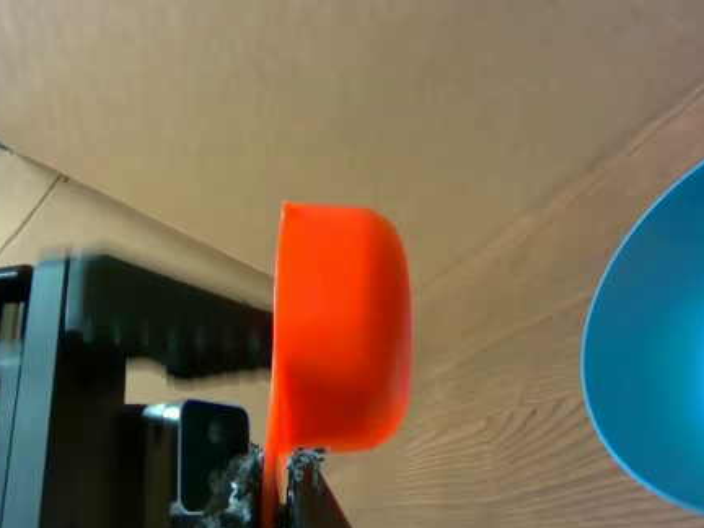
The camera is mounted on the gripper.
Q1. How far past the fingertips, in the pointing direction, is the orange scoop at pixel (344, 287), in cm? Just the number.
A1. 1.5

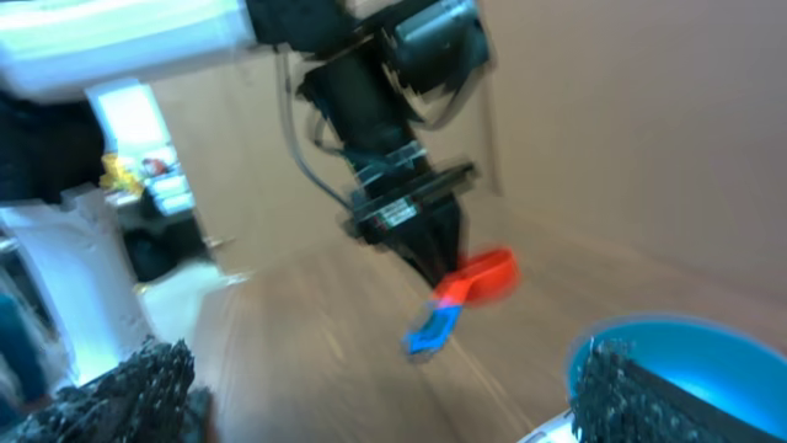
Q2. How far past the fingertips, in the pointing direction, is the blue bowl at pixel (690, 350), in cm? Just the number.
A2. 22.0

